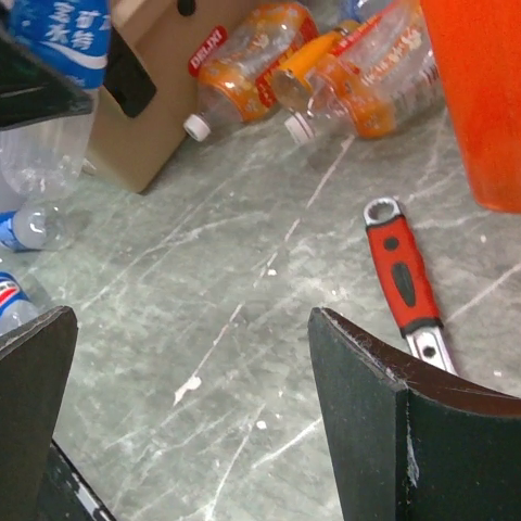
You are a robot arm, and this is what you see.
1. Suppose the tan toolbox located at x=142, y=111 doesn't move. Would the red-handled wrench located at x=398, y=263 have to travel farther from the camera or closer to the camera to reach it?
Farther
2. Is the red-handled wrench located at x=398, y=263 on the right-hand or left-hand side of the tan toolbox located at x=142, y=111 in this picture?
Right
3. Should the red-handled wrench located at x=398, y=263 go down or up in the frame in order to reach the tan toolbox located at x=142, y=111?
Up
